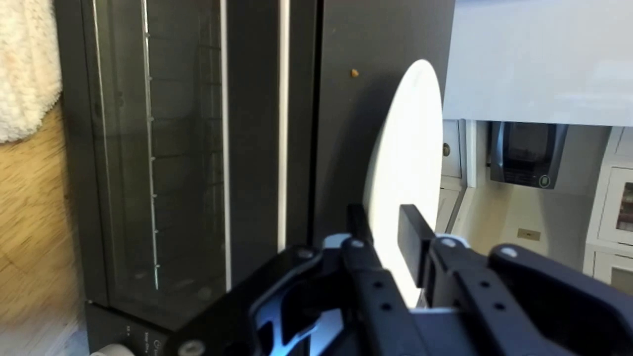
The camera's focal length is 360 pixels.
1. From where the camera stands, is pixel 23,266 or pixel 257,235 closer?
Pixel 257,235.
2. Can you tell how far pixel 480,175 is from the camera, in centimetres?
171.5cm.
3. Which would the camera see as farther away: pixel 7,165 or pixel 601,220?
Pixel 601,220.
